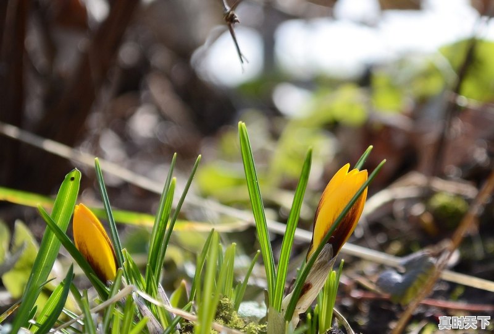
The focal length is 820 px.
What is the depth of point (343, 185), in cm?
31.6
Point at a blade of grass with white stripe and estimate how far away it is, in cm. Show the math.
Position in the image: (258, 209)
Edges: (241, 122), (272, 304)
Apparent size = √((272 - 241)² + (304 - 122)²) = 185 px
True size ≈ 7.5 cm
Distance = focal length · true size / apparent size = 820 · 7.5 / 185 = 33.2 cm
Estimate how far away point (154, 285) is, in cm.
33.2
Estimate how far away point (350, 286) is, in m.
0.446
